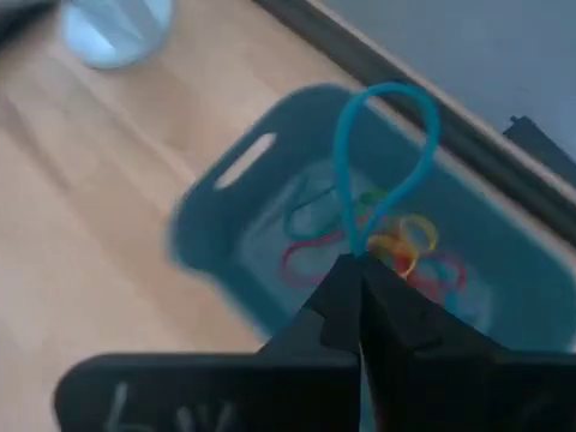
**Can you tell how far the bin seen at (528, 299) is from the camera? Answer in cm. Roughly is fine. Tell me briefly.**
Estimated at 22 centimeters.

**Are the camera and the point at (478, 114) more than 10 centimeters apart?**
yes

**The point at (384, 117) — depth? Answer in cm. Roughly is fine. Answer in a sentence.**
That's 23 centimeters.

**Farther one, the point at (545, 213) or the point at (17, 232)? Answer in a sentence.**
The point at (17, 232), it's more distant.

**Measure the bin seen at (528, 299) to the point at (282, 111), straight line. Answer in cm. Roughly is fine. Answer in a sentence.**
They're about 19 centimeters apart.

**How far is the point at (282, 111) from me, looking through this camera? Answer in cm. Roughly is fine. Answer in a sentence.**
It's roughly 24 centimeters from the lens.

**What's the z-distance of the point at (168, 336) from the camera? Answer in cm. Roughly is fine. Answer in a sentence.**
Its depth is about 28 centimeters.

